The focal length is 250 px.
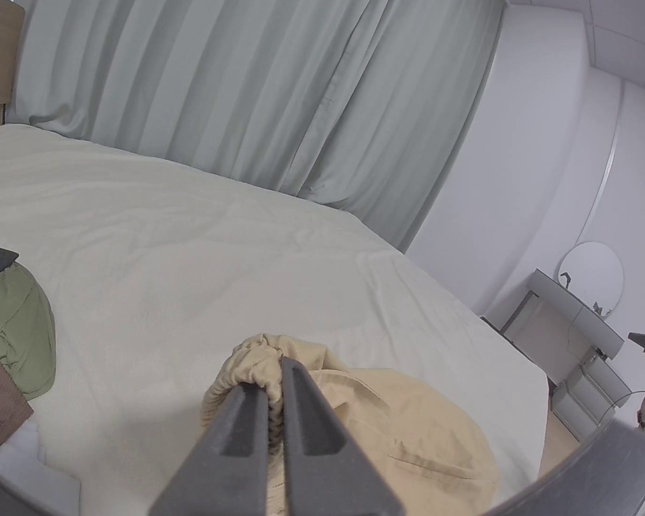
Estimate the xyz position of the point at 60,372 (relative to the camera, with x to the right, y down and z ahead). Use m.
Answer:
(-0.249, 0.125, 0.145)

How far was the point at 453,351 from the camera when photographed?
1.981ft

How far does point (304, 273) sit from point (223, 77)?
0.911m

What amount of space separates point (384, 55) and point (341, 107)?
43.8cm

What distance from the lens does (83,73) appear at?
1.581ft

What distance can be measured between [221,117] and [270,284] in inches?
34.67

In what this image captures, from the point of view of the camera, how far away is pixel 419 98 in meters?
1.423

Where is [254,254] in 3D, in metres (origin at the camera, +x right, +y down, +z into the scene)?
(-0.157, -0.007, 0.554)

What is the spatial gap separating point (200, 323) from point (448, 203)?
84.28 inches

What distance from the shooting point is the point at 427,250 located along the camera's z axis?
2095 millimetres

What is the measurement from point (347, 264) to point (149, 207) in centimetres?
59.3

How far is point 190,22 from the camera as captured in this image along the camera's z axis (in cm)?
59.6

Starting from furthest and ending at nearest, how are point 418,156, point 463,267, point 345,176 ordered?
point 463,267, point 418,156, point 345,176

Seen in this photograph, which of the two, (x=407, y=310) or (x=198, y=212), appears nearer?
(x=198, y=212)

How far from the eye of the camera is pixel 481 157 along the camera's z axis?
1781 mm

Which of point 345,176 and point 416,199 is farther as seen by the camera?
point 416,199

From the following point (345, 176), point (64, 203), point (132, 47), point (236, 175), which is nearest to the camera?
point (64, 203)

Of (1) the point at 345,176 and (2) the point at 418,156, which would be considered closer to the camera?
(1) the point at 345,176

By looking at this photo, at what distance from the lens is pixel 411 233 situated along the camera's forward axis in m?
2.148

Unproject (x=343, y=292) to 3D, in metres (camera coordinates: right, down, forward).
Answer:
(0.051, 0.084, 0.605)

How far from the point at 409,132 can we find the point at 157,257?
1.696 metres

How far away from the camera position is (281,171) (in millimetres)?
1271

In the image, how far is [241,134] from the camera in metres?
1.016
